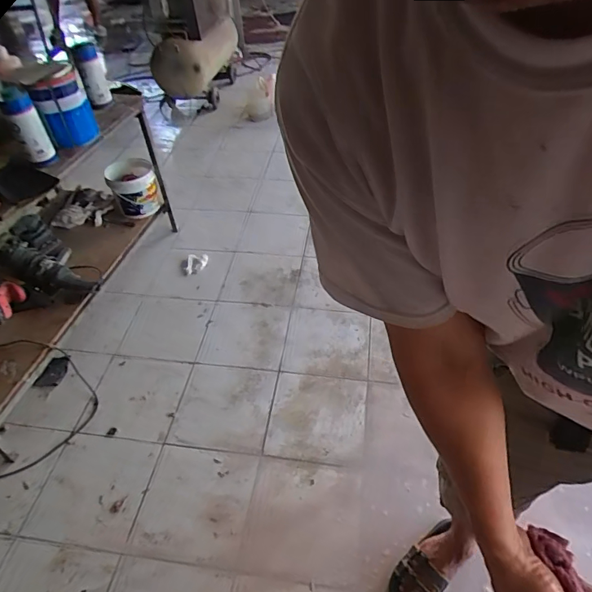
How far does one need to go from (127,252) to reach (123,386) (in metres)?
0.59

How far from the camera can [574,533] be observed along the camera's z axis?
109.4 cm

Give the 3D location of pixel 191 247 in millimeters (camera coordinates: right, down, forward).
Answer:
(-463, -217, 1987)

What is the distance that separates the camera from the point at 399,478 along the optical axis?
120.9 cm

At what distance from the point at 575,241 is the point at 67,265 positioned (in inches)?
71.92

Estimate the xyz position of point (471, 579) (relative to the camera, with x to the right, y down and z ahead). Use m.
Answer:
(0.415, 0.672, 1.055)

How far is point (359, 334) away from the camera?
159.0cm

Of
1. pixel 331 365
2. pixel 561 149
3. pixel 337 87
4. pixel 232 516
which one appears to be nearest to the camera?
pixel 561 149

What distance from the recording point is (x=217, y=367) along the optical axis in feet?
5.05

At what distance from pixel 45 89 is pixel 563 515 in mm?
1859

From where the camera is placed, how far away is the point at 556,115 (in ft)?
0.60

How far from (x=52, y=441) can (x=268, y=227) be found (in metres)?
1.35

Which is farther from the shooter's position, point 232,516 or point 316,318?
point 316,318

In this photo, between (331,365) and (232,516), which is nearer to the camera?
(232,516)

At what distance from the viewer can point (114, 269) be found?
173.7 centimetres

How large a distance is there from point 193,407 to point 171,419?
0.249ft

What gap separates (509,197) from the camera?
8.66 inches

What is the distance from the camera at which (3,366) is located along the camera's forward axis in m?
1.40

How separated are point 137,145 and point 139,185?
8.73 inches

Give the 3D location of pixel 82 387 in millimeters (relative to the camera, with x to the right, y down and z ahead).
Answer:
(-729, 313, 1524)

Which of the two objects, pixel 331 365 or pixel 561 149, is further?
pixel 331 365

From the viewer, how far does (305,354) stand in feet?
5.07

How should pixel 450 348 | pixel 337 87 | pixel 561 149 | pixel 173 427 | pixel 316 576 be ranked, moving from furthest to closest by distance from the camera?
pixel 173 427
pixel 316 576
pixel 450 348
pixel 337 87
pixel 561 149
